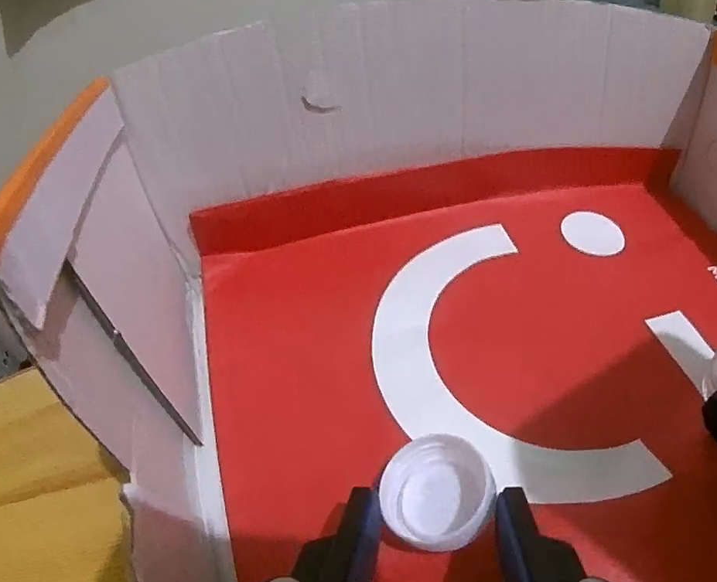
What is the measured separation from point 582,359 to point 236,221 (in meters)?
0.151

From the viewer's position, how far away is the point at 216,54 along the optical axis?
15.4cm

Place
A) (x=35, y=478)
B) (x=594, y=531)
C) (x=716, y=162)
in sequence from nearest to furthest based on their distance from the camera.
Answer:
(x=594, y=531) → (x=35, y=478) → (x=716, y=162)

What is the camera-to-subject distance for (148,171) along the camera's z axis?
17.4 centimetres

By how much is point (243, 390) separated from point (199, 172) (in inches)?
3.50

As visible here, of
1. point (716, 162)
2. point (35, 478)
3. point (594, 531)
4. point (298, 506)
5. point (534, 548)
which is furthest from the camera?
point (716, 162)

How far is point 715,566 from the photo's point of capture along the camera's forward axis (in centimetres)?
9.5

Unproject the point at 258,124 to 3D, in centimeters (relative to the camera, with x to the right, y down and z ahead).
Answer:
(-4.1, -6.6, 17.8)

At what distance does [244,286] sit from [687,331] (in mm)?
188

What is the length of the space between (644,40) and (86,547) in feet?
1.060

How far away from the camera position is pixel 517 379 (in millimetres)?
156

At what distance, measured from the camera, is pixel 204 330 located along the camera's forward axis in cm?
19.5

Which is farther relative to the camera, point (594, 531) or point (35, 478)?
point (35, 478)

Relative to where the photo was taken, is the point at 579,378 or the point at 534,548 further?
the point at 579,378

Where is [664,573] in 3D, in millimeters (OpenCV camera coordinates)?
(88, 80, 99)

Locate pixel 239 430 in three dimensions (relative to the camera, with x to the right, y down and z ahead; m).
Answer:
(-0.043, 0.047, 0.158)

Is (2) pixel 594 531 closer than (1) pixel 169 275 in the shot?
Yes

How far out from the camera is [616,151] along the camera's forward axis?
0.712 feet

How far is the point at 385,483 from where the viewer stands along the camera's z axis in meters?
0.122

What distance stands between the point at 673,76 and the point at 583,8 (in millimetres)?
68

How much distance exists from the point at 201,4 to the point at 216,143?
0.828m

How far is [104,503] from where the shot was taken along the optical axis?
152 millimetres

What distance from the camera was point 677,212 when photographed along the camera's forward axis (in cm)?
21.7
